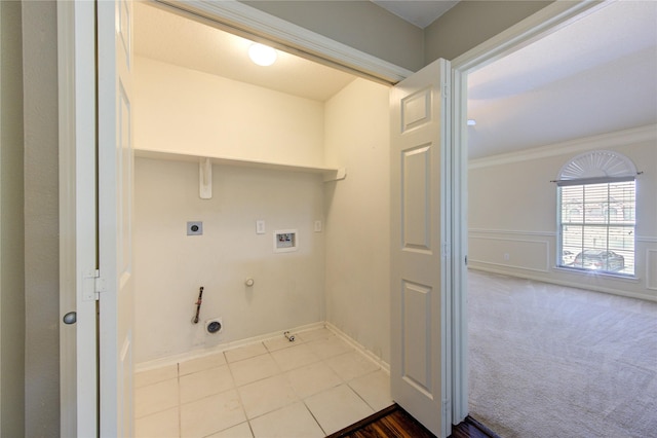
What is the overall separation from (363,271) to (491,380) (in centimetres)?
124

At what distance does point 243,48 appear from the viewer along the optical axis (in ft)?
6.43

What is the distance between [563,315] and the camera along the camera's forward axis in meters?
3.21

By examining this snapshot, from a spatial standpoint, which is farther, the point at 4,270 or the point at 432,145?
the point at 432,145

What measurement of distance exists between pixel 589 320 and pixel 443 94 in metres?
3.48

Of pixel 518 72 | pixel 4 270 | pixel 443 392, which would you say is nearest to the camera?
pixel 4 270

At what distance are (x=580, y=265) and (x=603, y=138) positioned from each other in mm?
2103

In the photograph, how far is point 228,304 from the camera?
95.8 inches

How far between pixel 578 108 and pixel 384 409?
4.39m

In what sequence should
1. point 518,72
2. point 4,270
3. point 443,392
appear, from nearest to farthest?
1. point 4,270
2. point 443,392
3. point 518,72

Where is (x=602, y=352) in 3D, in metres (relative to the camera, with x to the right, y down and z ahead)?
(2.47, 1.20, 2.33)

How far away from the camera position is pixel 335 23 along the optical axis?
1412 mm

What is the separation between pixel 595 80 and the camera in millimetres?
2834

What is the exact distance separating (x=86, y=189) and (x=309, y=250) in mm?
2290

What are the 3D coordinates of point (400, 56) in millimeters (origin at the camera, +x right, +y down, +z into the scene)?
(464, -1044, 1652)

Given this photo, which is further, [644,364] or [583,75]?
[583,75]

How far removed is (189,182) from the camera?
2.25 meters

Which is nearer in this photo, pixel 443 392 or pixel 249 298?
pixel 443 392

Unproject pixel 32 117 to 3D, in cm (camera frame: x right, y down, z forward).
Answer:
(-83, -28, 72)

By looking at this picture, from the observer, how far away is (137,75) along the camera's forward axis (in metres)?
2.07

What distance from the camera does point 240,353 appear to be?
2.36 m

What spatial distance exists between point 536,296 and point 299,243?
3.80 m

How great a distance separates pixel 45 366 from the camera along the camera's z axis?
0.74m
